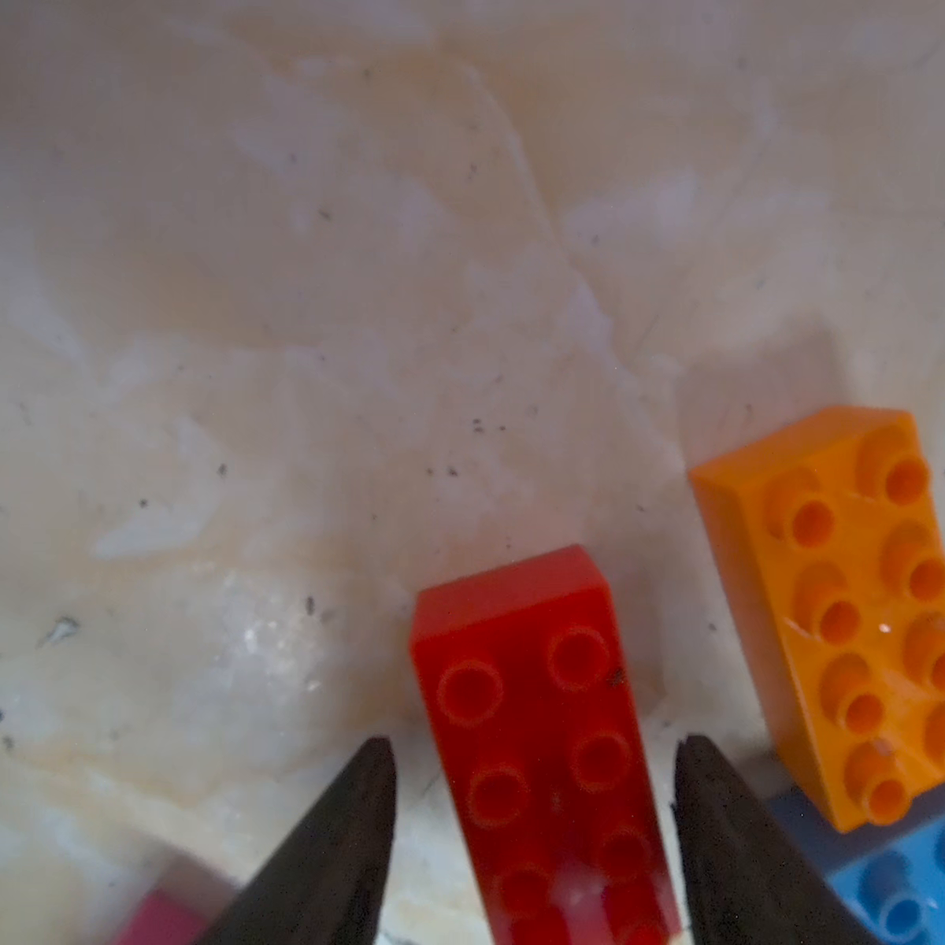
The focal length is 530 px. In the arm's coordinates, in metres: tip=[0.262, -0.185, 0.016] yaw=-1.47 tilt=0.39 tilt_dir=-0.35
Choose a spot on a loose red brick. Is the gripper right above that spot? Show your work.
Loose red brick: pixel (526, 694)
Spot straight below the gripper: (530, 766)
Offset right in the picture ≈ -0.003 m
Offset up in the picture ≈ 0.020 m
Picture right, in the arm's axes = (cos(yaw), sin(yaw)) = (cos(-1.47), sin(-1.47)) = (0.101, -0.995)
Picture up, in the arm's axes = (-sin(yaw), cos(yaw)) = (0.995, 0.101)
Move = offset right × picture right + offset up × picture up = -0.003 × (0.101, -0.995) + 0.020 × (0.995, 0.101) = (0.020, 0.005) m
Target = tip + move = (0.262, -0.185) + (0.020, 0.005) = (0.282, -0.180) m
Length of the move = √(0.020² + 0.005²) = 0.021 m
Lined up (within 0.02 m)? 0.021 ≥ 0.02, so no
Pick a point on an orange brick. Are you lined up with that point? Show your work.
Orange brick: pixel (849, 606)
Spot straight below the gripper: (530, 766)
Offset right in the picture ≈ 0.050 m
Offset up in the picture ≈ 0.029 m
Picture right, in the arm's axes = (cos(yaw), sin(yaw)) = (cos(-1.47), sin(-1.47)) = (0.101, -0.995)
Picture up, in the arm's axes = (-sin(yaw), cos(yaw)) = (0.995, 0.101)
Move = offset right × picture right + offset up × picture up = 0.050 × (0.101, -0.995) + 0.029 × (0.995, 0.101) = (0.034, -0.047) m
Target = tip + move = (0.262, -0.185) + (0.034, -0.047) = (0.296, -0.232) m
Length of the move = √(0.034² + (-0.047)²) = 0.058 m
Lined up (within 0.02 m)? 0.058 ≥ 0.02, so no
